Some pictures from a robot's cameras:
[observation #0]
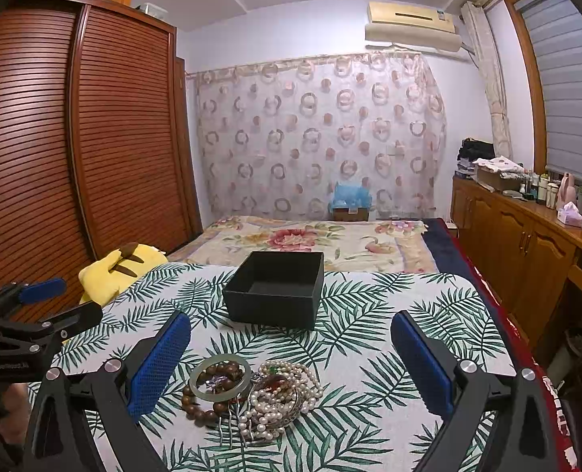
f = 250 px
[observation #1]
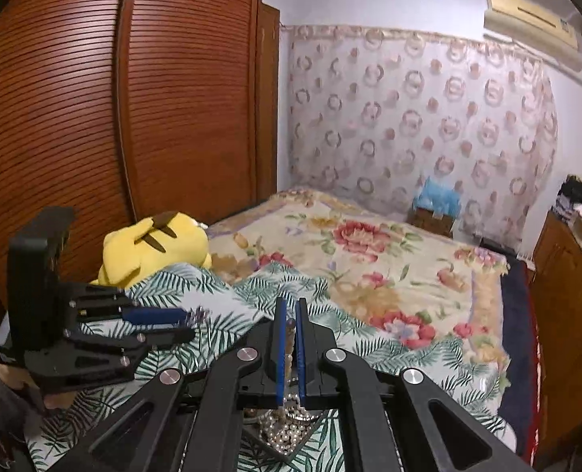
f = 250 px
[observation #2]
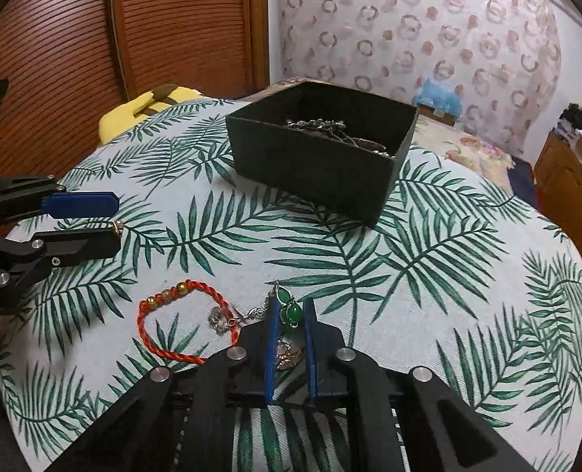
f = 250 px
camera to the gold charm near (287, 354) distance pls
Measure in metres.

0.11 m

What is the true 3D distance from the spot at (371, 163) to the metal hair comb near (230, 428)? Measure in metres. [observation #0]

2.18 m

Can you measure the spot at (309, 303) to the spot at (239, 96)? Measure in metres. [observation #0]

2.27 m

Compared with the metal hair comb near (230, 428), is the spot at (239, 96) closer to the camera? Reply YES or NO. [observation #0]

NO

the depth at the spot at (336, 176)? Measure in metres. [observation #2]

0.16 m

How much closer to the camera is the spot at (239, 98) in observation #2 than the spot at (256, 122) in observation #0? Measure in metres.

0.94 m

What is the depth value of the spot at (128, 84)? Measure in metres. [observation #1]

0.61 m

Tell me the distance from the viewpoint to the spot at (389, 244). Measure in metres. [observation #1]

1.08 m

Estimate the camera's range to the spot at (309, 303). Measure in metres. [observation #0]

0.30 m

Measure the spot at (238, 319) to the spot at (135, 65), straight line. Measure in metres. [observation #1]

0.92 m

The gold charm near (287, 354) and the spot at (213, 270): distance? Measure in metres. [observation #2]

0.07 m

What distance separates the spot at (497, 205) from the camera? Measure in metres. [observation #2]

0.18 m

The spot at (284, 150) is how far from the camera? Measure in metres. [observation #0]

2.15 m

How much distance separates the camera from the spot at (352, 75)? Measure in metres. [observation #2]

1.71 m

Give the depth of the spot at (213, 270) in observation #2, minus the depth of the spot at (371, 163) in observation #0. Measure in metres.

-1.90 m

